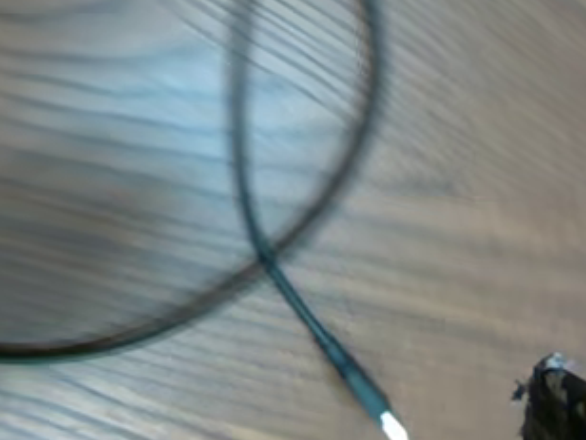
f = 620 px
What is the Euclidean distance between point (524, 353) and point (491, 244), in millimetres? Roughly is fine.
54
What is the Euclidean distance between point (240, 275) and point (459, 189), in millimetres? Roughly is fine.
95
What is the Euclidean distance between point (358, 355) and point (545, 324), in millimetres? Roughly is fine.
91
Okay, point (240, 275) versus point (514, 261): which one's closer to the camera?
point (240, 275)
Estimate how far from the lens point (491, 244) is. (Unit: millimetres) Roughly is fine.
265
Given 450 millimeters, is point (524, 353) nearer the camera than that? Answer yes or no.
yes
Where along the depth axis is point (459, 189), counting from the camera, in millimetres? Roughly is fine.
253
